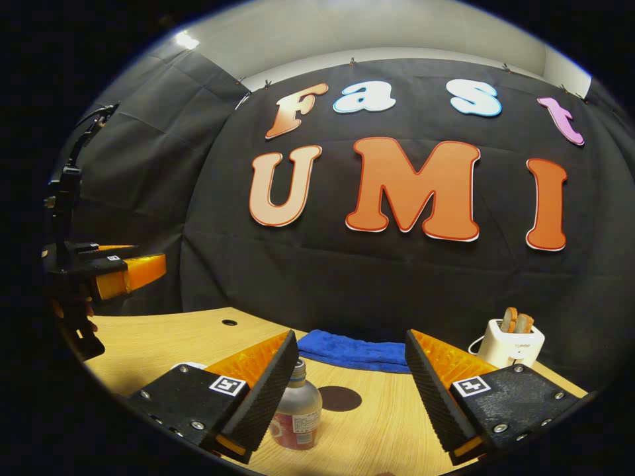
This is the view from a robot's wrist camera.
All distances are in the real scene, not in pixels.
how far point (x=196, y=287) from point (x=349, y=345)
62.6 cm
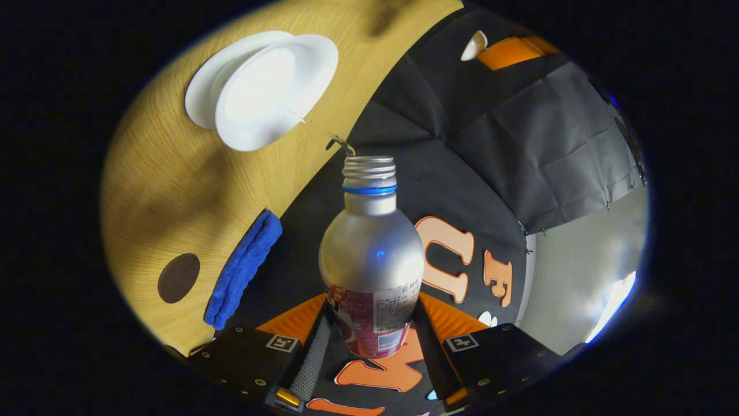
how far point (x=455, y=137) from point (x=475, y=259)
56.6 cm
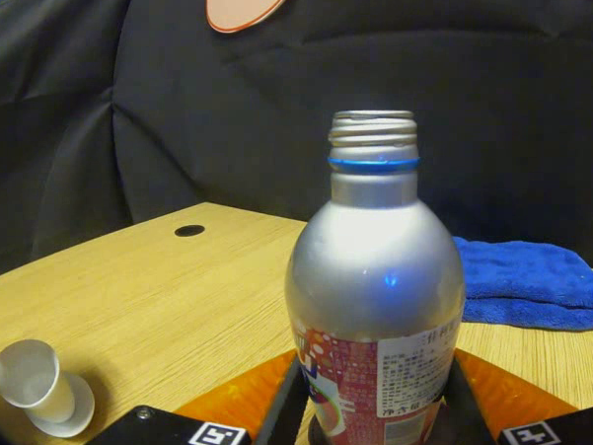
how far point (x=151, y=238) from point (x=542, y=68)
58.8 cm
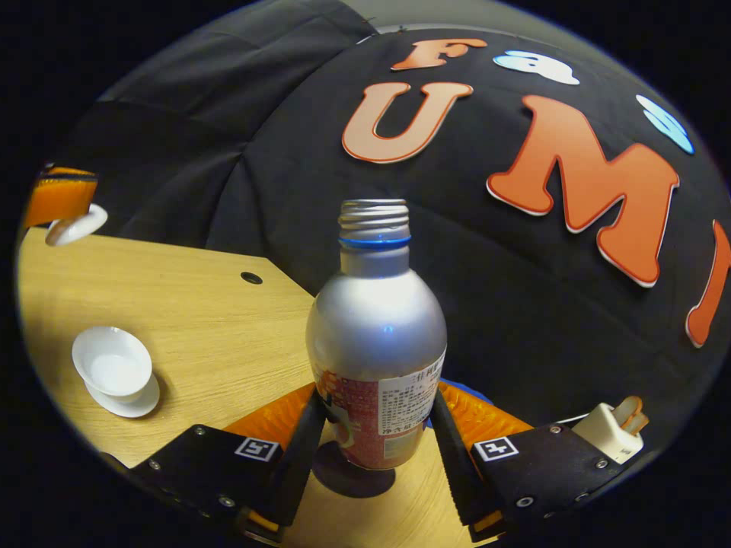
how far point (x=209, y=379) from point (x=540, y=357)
46.4 cm
